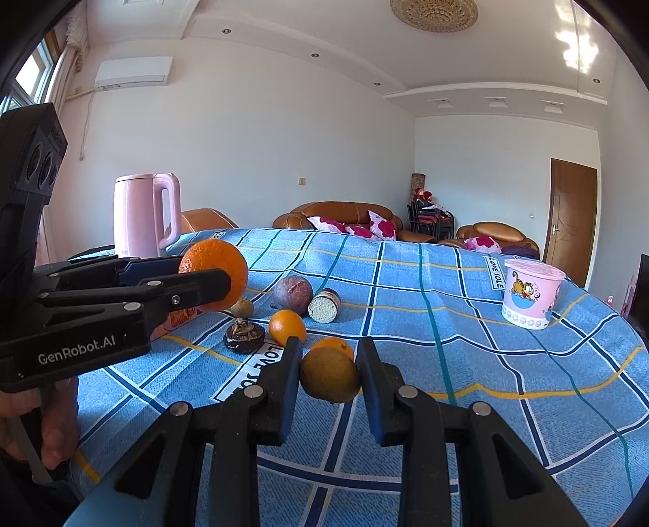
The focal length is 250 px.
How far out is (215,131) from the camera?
2.00 metres

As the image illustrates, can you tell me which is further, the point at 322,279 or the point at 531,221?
the point at 531,221

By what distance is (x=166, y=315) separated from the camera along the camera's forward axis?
9.7 centimetres

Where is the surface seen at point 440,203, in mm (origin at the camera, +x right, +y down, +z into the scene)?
(2015, -1350, 3966)

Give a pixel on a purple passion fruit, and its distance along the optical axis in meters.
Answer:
[292, 294], 0.275 meters

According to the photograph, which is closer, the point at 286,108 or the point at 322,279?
the point at 322,279

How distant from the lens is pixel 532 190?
8.919ft

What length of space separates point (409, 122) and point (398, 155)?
0.85m

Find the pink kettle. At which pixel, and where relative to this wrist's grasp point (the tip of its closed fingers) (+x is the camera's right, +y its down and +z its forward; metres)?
(144, 215), offset (-0.400, -0.176, 0.294)

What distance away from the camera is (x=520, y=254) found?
257.1 cm

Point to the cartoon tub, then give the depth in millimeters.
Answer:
(532, 299), 250 millimeters

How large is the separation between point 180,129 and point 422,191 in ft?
12.25

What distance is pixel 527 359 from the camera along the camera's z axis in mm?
193

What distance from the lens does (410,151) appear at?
4037 millimetres

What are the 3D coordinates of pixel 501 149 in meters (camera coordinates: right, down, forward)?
(2.850, -2.131, 2.932)

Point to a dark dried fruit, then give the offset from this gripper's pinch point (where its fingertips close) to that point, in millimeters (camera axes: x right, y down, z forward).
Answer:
(244,335), offset (-75, 15, 83)

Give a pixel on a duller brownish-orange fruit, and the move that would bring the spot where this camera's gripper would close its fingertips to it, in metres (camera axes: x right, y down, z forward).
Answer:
[329, 375], offset (0.000, 0.003, -0.031)

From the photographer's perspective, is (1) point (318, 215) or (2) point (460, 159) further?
(2) point (460, 159)

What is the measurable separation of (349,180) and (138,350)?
3538 mm

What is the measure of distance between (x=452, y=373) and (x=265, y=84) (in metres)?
3.12

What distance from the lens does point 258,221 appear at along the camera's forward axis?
2616mm

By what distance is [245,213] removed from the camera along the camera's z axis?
2485mm
